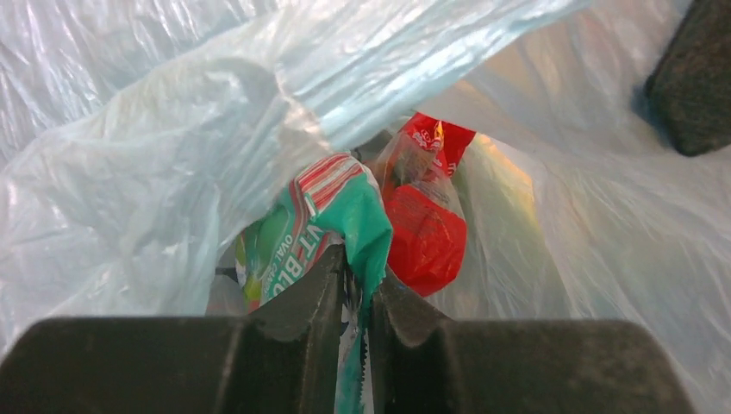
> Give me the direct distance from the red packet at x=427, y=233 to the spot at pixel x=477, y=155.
5.2 inches
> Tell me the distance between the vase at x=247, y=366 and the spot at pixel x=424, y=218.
There isn't a vase in this view.
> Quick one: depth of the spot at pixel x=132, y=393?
1.2 inches
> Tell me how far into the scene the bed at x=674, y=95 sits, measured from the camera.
I can't see the bed here.
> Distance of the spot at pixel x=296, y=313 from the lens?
3.2 inches
